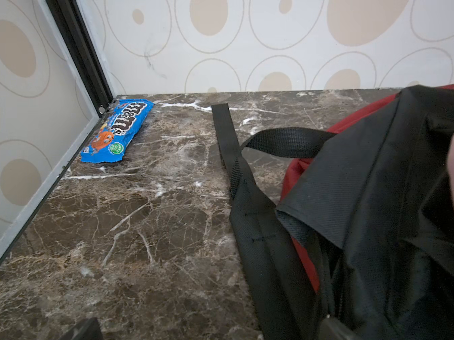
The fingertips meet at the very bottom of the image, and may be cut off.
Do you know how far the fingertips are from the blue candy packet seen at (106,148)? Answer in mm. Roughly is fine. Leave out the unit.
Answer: 251
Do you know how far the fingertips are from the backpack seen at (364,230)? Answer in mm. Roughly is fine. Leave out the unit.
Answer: 105
